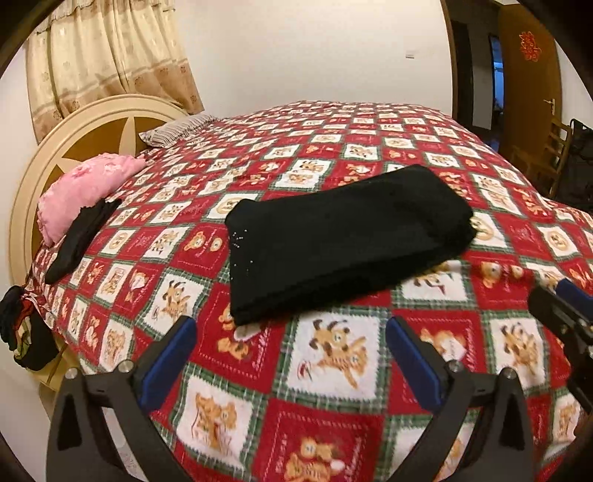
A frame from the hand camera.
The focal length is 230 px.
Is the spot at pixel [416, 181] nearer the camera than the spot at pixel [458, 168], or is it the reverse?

spot at pixel [416, 181]

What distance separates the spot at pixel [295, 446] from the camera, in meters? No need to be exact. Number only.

0.13

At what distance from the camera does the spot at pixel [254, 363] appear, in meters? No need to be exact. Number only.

0.18

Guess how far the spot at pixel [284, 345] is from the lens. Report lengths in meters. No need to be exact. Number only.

0.19

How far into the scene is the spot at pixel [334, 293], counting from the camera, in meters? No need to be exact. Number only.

0.20

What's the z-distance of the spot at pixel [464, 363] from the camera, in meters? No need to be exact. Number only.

0.13

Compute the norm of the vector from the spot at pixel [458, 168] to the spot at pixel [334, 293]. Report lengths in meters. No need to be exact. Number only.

0.41

